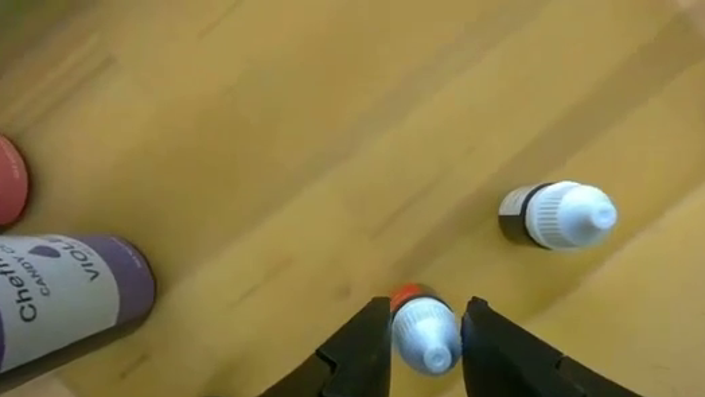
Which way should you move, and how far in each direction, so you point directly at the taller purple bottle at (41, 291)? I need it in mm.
left by 84 and up by 15
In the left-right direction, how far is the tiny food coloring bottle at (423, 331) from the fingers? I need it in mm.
left by 3
